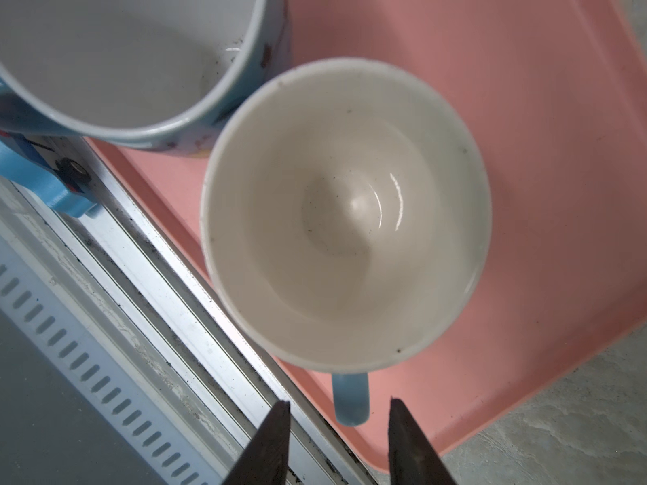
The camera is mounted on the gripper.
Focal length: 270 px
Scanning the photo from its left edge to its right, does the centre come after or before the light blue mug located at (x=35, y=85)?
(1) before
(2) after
(2)
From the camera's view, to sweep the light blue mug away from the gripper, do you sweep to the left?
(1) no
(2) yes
(2)
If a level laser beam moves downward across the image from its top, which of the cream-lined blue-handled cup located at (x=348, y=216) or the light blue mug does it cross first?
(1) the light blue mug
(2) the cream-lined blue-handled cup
(1)
